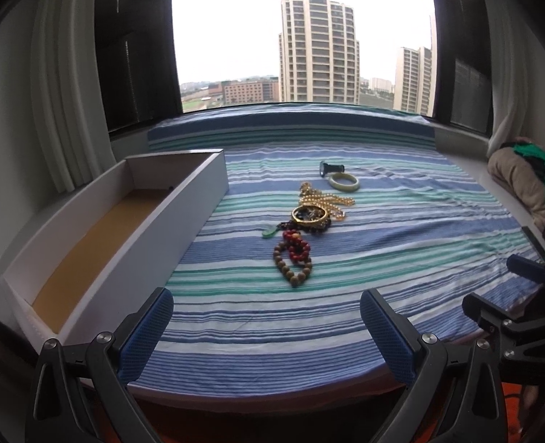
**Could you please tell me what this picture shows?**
It shows a robot gripper facing a striped cloth by a window, with a white open box on the left and a group of bracelets, beads and a watch in the middle.

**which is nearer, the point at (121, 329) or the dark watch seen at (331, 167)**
The point at (121, 329)

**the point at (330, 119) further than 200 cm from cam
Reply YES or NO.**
NO

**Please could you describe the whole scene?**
A surface covered with a blue, green and white striped cloth sits in front of a window that looks out on tall buildings. A white open box stands on the left, and beaded jewellery, a gold-coloured chain, bangles and a dark watch lie near the middle. Dark gripper fingers with blue pads reach in from the bottom, and pale curtains hang at the sides.

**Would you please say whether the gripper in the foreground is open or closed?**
It is open.

